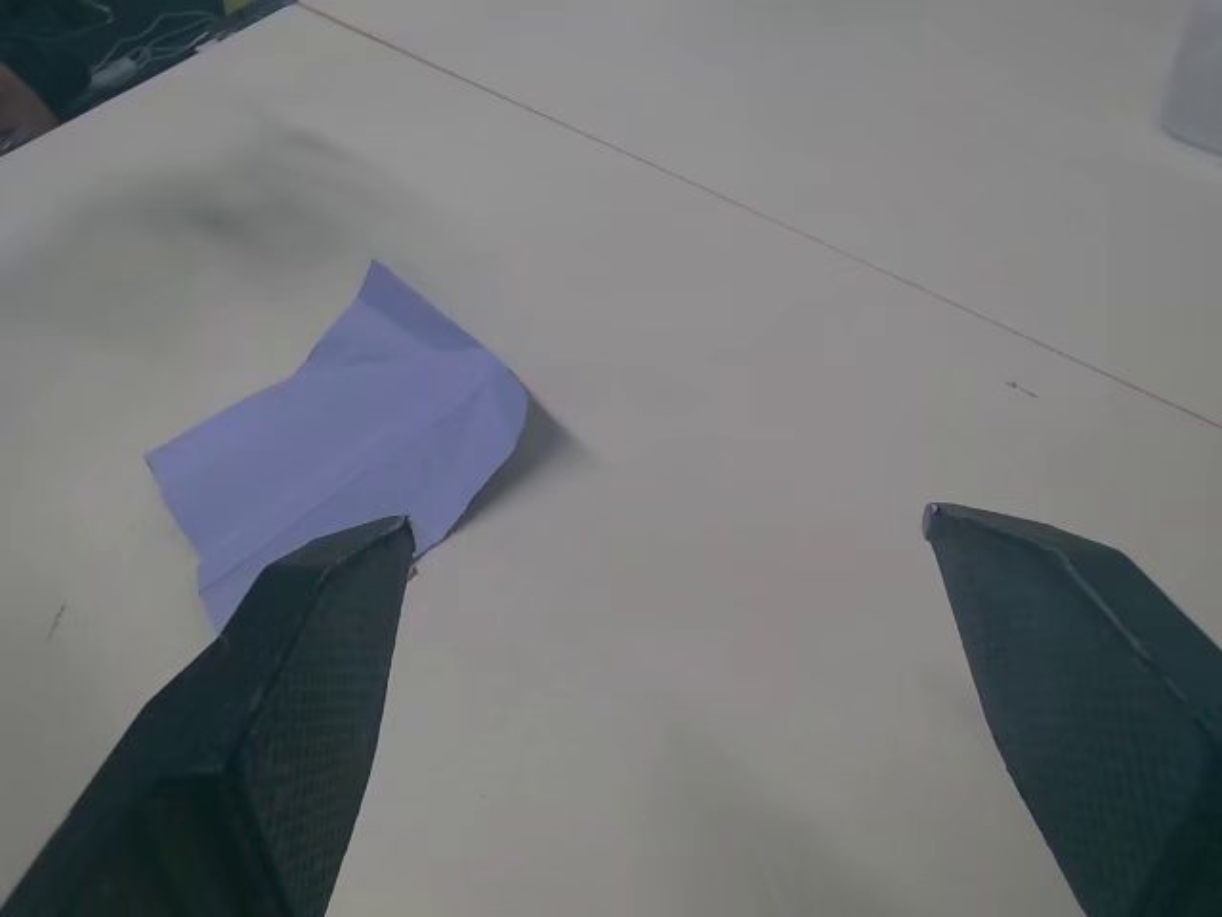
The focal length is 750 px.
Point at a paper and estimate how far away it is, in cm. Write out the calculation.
Position in the image: (401, 415)
Opposite edges: (198, 578), (477, 342)
Apparent size = √((477 - 198)² + (578 - 342)²) = 365 px
Actual size ≈ 12.8 cm
Distance from the camera = focal length × actual size / apparent size = 750 × 12.8 / 365 = 26.3 cm
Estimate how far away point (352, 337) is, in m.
0.31
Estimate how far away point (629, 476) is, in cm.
24.8
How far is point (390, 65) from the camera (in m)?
0.47
